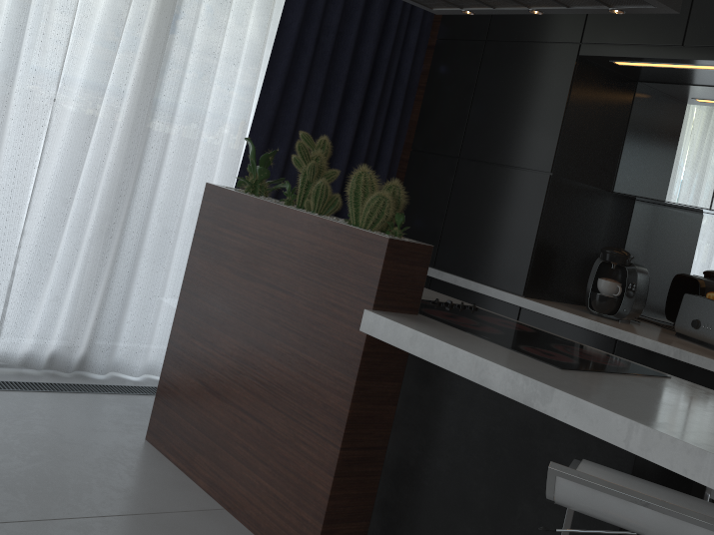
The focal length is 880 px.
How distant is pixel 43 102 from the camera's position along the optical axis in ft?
11.4

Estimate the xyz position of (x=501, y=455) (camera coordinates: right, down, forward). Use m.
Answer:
(0.36, 0.47, 2.30)

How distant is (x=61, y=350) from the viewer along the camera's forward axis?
3811 mm

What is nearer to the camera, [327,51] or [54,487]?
[54,487]

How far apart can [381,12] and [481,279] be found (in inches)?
55.9

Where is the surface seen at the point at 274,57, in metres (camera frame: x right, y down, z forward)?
(-0.39, -0.98, 4.05)

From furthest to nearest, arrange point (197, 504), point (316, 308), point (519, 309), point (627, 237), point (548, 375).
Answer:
1. point (627, 237)
2. point (519, 309)
3. point (197, 504)
4. point (316, 308)
5. point (548, 375)

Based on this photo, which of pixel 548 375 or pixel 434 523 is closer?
pixel 548 375

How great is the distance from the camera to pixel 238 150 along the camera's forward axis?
4067 mm

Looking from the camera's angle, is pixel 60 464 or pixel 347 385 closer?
pixel 347 385

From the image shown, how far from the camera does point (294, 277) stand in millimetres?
2745

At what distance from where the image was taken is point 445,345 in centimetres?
220

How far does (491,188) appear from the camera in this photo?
4.19m

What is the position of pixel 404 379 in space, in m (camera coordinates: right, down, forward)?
(0.14, 0.32, 2.59)

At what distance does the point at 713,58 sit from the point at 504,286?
4.36ft

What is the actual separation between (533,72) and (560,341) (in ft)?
5.78

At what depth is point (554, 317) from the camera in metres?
3.82

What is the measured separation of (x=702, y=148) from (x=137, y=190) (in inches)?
98.8

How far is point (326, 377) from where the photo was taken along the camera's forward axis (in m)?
2.58

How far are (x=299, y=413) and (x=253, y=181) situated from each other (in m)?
0.87

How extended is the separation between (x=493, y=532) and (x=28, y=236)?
2.26 meters

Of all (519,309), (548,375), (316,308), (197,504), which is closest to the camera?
(548,375)

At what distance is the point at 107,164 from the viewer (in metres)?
3.76
